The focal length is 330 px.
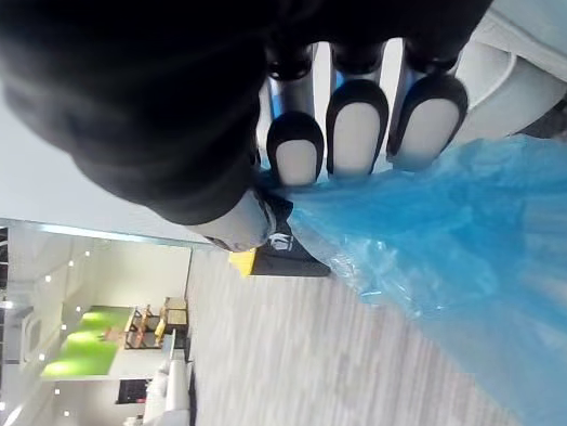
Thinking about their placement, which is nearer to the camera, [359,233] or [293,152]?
[293,152]

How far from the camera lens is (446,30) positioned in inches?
2.56

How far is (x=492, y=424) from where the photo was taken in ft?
2.173

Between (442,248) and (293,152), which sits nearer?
(293,152)

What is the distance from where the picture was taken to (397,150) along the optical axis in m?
0.109

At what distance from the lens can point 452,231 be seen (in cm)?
13.1

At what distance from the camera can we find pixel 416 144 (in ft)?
0.343

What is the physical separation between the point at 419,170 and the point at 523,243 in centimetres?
5.7

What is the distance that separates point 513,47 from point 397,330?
0.798m

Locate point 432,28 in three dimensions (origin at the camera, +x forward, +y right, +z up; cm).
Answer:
(6.3, 2.8, 3.5)

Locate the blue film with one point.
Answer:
(498,239)

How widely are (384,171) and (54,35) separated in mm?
101

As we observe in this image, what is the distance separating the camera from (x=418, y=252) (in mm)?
127

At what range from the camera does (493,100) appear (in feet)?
1.495

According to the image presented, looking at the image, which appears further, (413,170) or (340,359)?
(340,359)

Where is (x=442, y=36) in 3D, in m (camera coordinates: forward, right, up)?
(0.067, 0.032, 0.036)

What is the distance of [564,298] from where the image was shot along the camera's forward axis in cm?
12.6

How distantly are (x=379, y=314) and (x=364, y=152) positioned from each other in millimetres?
1063
